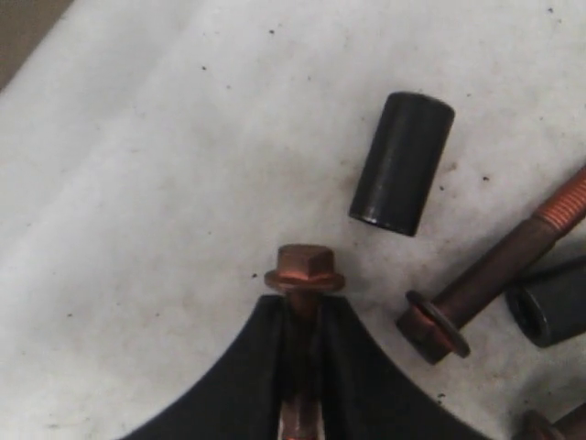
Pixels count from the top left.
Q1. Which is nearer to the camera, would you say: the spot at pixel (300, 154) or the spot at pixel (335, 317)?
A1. spot at pixel (335, 317)

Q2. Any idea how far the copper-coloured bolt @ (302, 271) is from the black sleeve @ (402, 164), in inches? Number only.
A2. 1.6

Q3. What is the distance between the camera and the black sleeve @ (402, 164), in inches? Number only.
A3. 4.9

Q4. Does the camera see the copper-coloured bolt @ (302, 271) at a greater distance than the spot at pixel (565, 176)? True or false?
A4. false

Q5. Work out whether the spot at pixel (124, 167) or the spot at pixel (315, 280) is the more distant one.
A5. spot at pixel (124, 167)

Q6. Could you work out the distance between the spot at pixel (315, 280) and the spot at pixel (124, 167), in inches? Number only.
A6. 2.7

